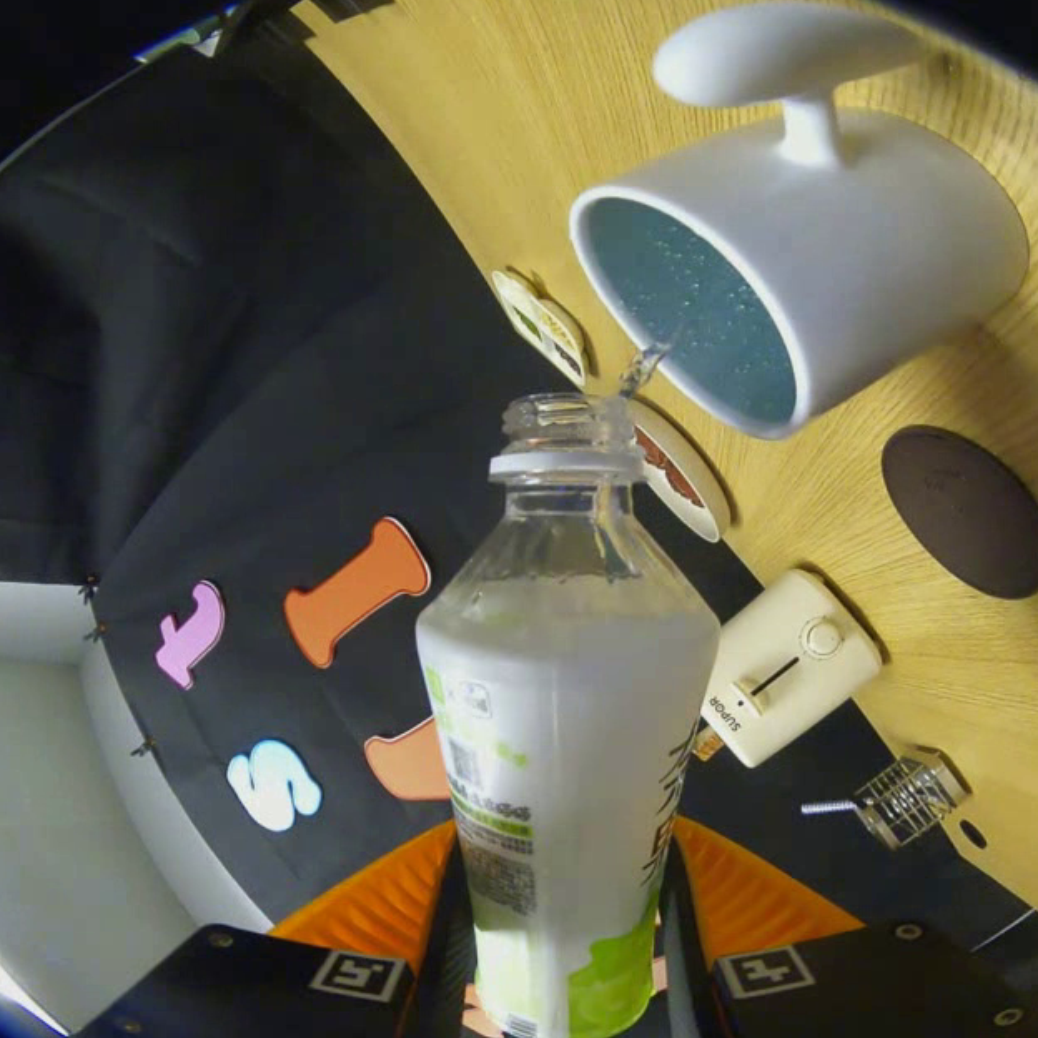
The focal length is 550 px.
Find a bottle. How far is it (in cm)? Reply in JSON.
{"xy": [571, 627], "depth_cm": 8.3}
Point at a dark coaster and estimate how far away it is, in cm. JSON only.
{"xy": [962, 499], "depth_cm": 18.0}
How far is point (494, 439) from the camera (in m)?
0.785
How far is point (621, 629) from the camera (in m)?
0.084
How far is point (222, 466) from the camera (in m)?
0.963
